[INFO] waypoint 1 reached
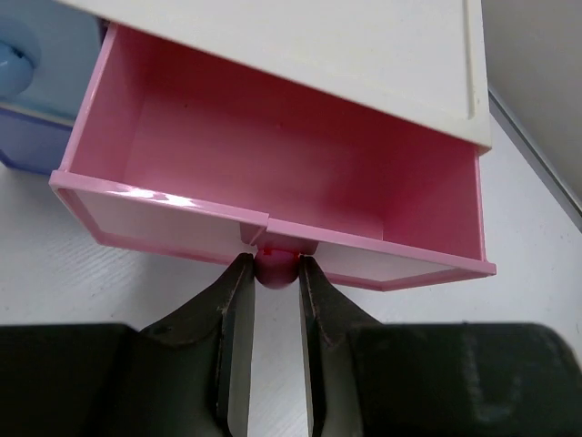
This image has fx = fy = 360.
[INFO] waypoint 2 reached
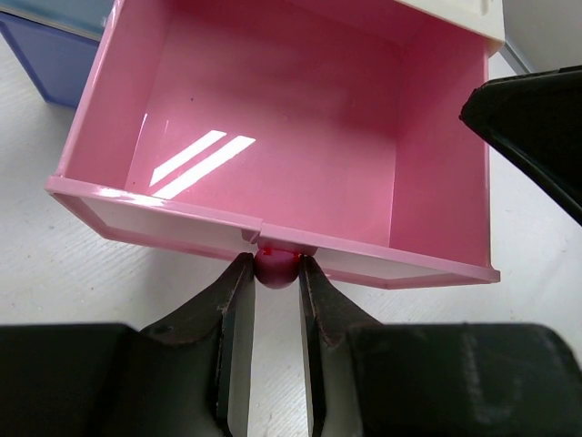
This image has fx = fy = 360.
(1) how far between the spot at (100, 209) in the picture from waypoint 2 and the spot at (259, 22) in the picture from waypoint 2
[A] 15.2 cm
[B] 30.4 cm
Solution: A
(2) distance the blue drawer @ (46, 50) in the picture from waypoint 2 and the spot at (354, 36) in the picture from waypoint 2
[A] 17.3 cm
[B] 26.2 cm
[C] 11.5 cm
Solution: A
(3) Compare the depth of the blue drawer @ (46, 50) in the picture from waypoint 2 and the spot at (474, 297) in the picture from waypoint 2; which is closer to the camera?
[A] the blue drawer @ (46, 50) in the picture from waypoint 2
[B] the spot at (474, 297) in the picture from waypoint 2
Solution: A
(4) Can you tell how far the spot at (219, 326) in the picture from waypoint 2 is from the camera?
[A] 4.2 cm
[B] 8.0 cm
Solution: B
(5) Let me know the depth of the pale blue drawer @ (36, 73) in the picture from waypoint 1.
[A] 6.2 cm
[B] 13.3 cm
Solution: B
